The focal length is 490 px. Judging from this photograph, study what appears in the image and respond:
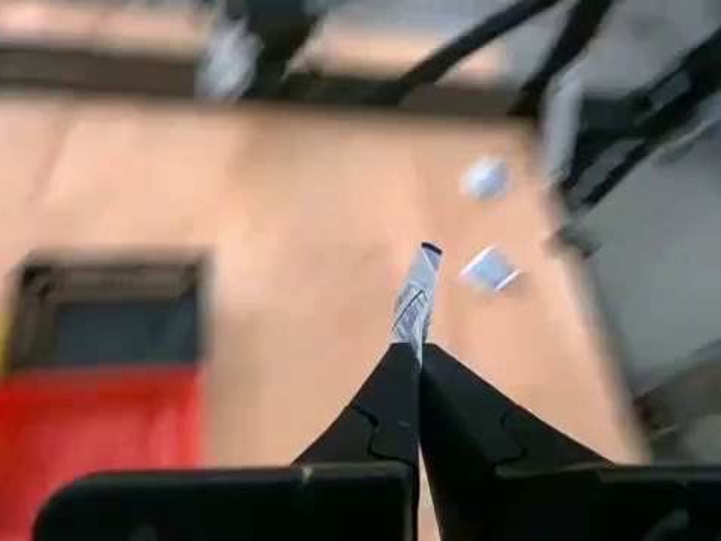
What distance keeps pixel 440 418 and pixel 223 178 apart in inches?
20.73

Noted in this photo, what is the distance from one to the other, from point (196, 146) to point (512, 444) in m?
0.582

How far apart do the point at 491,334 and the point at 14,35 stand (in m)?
0.673

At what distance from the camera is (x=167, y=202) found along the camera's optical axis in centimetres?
53.2

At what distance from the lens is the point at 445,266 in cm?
55.5

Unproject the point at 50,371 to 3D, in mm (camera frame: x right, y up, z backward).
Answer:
(-261, -85, -408)

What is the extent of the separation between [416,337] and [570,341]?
1.596 feet

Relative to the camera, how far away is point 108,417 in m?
0.409

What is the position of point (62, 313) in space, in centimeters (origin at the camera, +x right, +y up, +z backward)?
(-26.8, -3.9, -43.7)

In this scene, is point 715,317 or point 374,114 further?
point 715,317

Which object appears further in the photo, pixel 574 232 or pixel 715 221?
pixel 715 221

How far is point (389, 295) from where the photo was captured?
1.718 feet

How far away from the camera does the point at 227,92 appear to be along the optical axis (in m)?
0.600

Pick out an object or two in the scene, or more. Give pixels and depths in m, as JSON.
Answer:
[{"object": "black tray", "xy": [111, 310], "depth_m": 0.449}]

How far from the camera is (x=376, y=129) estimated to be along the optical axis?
644 mm

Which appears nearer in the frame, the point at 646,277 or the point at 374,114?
the point at 374,114

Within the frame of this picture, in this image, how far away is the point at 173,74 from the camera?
0.609m

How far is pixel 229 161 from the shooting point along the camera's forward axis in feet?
1.883
